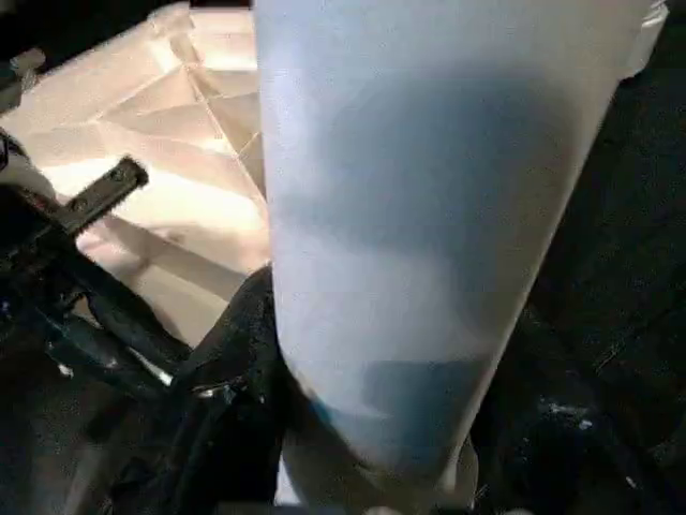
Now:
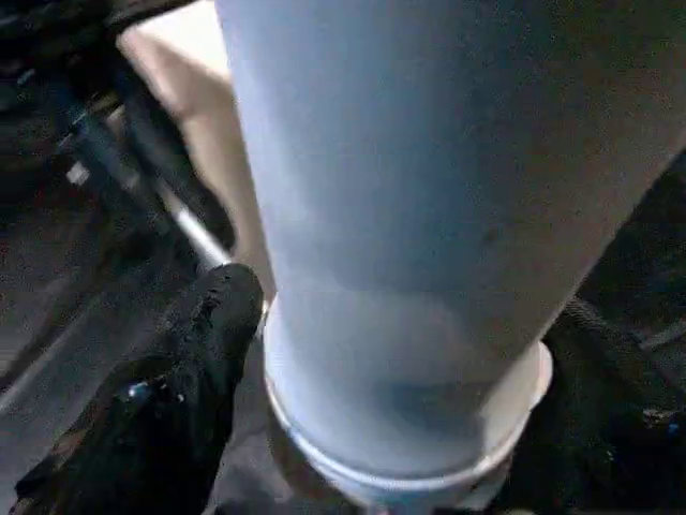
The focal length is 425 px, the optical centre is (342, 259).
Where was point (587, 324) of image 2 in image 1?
on the gripper
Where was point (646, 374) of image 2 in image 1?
on the gripper
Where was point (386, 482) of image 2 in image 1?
out of view
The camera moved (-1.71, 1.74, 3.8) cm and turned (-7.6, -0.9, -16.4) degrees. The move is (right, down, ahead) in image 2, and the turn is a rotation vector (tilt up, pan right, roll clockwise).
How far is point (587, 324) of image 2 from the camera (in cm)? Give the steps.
In image 1: it moves with the camera, so can't triangulate
Depth by eye ≈ 7.8 cm
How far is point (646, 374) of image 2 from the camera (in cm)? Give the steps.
In image 1: it moves with the camera, so can't triangulate
Depth by eye ≈ 6.7 cm
